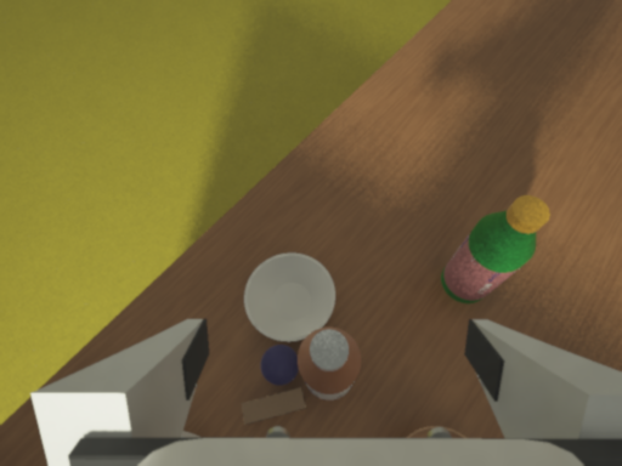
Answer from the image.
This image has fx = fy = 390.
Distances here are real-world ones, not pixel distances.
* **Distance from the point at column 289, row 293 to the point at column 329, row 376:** 0.182 metres
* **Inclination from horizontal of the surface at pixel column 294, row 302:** 0 degrees
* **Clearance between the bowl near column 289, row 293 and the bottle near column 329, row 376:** 0.014 metres
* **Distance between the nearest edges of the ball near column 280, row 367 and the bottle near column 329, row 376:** 0.005 metres
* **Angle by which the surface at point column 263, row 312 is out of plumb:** 48 degrees
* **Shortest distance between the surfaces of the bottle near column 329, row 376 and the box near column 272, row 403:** 0.006 metres
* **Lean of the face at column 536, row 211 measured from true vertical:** 90 degrees
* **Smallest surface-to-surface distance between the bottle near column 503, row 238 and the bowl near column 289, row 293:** 0.135 metres
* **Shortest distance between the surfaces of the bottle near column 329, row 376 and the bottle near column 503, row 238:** 0.146 metres
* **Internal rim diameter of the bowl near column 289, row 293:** 0.101 metres
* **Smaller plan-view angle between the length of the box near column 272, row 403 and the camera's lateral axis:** 14 degrees
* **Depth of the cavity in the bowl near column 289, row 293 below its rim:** 0.027 metres
